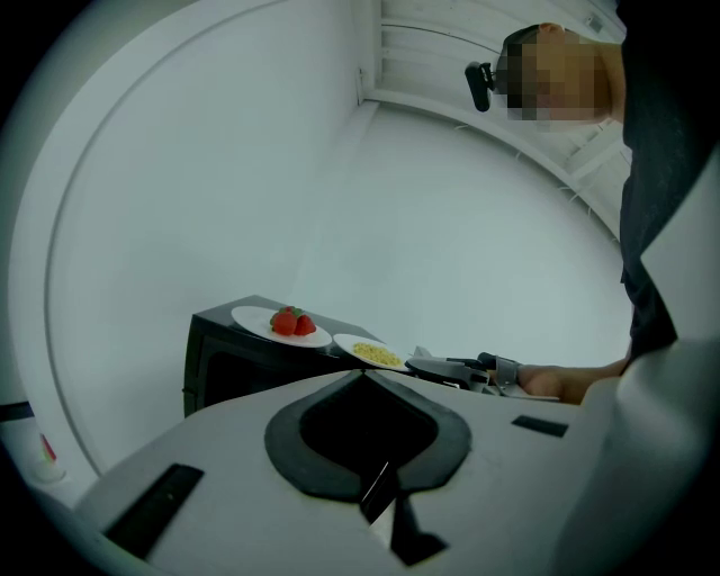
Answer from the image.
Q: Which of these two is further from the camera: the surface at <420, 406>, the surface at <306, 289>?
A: The surface at <306, 289>
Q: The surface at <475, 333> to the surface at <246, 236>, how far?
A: ~1266 millimetres
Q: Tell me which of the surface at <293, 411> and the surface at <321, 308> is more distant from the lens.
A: The surface at <321, 308>
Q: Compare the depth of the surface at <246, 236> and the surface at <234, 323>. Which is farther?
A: The surface at <246, 236>
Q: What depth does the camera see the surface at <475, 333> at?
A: ~873 millimetres
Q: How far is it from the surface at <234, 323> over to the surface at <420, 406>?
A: ~229 millimetres
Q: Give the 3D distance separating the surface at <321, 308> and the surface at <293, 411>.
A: ~879 millimetres
